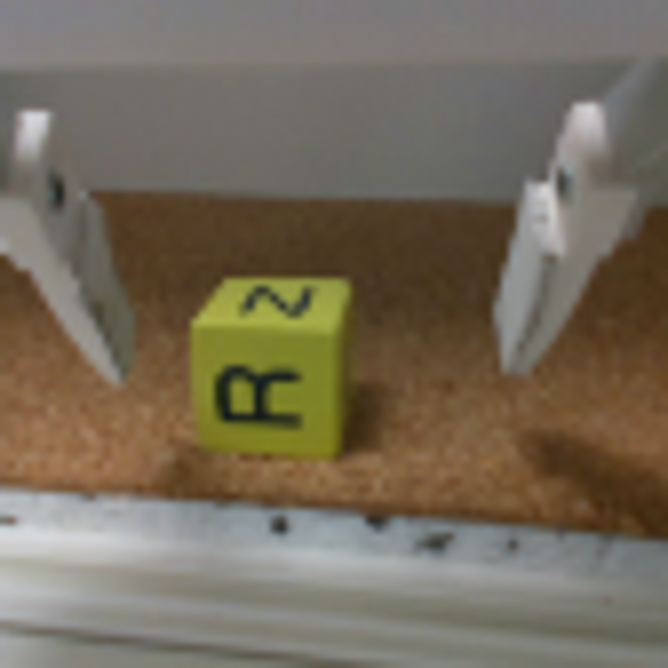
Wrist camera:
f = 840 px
depth from camera for the surface at [131, 528]
Round it.
~0.19 metres
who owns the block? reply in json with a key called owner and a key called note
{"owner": null, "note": "can't tell who owns it from a photo"}
Compute the depth of the surface at [568, 417] in camera coordinates. Round it.
~0.22 metres
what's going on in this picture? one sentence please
a yellow-green block with black letters on it sits on a brown cork-like surface between two pale gripper fingers.
Let me know the depth of the yellow block at [266, 369]. Round it.
~0.19 metres
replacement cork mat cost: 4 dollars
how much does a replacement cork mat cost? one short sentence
a replacement cork mat costs 4 dollars.
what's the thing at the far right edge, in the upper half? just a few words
a pale gripper finger
is the camera less than 0.3 metres away from the surface at [19, 552]
yep
